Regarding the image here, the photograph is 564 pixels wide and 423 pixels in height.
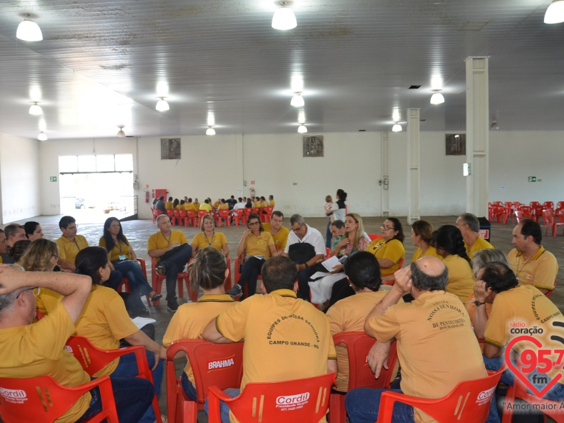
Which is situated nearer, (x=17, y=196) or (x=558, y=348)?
(x=558, y=348)

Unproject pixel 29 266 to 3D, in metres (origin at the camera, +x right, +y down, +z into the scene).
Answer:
(-1.89, 0.41, 3.33)

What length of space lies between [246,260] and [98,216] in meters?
19.6

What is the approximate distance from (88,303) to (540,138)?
22.3 metres

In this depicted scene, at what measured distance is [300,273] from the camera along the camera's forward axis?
525 cm

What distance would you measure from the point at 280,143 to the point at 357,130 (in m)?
3.54

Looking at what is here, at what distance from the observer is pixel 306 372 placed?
76.5 inches

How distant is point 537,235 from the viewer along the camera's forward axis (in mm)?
3870

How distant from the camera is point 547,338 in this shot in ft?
7.59

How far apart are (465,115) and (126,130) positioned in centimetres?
1314

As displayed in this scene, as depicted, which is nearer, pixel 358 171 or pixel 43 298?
pixel 43 298

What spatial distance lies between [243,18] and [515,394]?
16.8ft

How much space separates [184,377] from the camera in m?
2.50

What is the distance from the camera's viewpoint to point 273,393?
179 cm

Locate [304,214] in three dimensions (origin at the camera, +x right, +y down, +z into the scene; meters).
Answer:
(1.04, 0.15, 20.44)

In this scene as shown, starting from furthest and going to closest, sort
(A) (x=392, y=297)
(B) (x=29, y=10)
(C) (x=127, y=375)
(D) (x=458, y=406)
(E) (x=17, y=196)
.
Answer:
(E) (x=17, y=196) > (B) (x=29, y=10) > (C) (x=127, y=375) > (A) (x=392, y=297) > (D) (x=458, y=406)

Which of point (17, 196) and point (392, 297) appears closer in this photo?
point (392, 297)

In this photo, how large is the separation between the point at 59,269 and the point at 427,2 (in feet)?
16.8

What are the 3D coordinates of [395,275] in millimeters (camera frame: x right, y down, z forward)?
(576, 323, 2245)

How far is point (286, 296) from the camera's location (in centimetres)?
218

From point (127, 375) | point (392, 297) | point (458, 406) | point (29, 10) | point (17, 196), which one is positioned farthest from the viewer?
point (17, 196)

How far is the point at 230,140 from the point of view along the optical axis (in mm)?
20474

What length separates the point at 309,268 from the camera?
5316 millimetres
